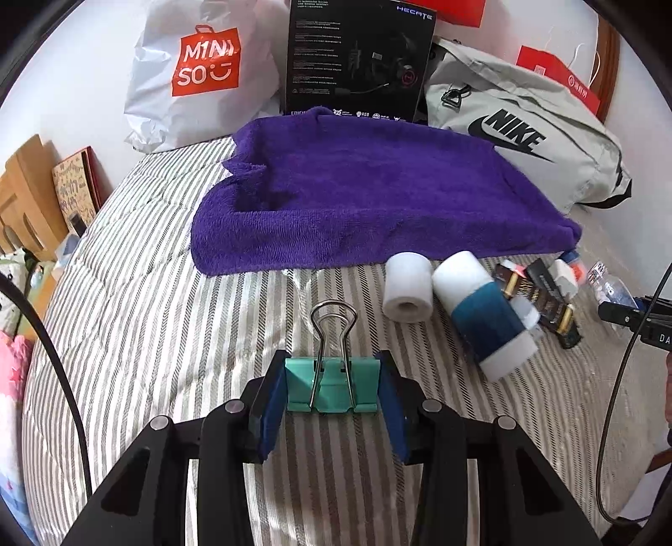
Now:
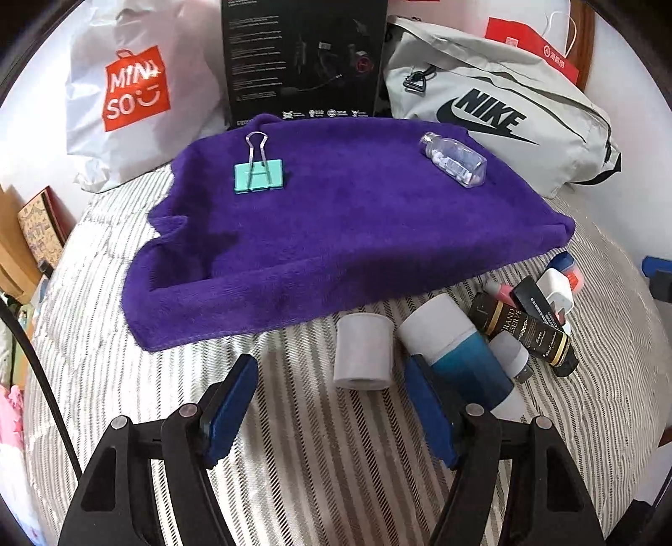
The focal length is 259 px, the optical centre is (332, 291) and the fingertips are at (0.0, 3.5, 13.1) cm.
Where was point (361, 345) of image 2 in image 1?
[409, 274]
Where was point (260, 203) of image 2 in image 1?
[318, 175]
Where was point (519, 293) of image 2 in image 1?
[531, 270]
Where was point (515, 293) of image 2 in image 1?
[527, 271]
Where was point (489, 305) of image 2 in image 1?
[507, 274]
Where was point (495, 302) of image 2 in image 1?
[511, 273]
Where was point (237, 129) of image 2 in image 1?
[296, 115]
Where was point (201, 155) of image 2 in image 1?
[264, 130]
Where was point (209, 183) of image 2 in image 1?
[271, 152]
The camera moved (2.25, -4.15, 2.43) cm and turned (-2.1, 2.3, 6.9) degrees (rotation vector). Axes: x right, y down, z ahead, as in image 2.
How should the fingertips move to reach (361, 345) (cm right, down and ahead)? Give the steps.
Match in image 1: (409, 274)
Lens distortion: small
Corrected for the turn = (409, 274) rotated by (2.1, -2.3, -6.9) degrees = (395, 256)
Disparity in y = 256 - 345 = -89 px
Pixels from centre = 256 - 291 = -35 px
Depth = (focal length * move down - pixels from centre * move ahead) / disparity = (259 * (-4.15) - (-35) * 2.43) / (-89) = (-1074.85 - (-85.05)) / (-89) = -989.8 / (-89) = 11.1 cm
Right of the camera = (x - centre x) * depth / focal length = (361 - 332) * 11.1 / 259 = 1.2 cm
Down from the camera = (y - centre y) * depth / focal length = (345 - 291) * 11.1 / 259 = 2.3 cm
Offset = (right, down, depth) - fingertips = (1.2, 2.3, 11.1) - (0.0, 3.5, 13.1) = (1.2, -1.2, -2.0) cm
Between the fingers? maybe
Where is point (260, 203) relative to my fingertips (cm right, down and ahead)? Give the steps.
Match in image 1: (318, 175)
Lens distortion: too large to triangulate
Estimated depth ~ 19.4 cm
Right of the camera ~ -5.8 cm
Down from the camera ~ -7.2 cm
Offset = (right, down, depth) - fingertips = (-5.8, -7.2, 19.4) - (0.0, 3.5, 13.1) = (-5.8, -10.7, 6.3) cm
Between the fingers? no
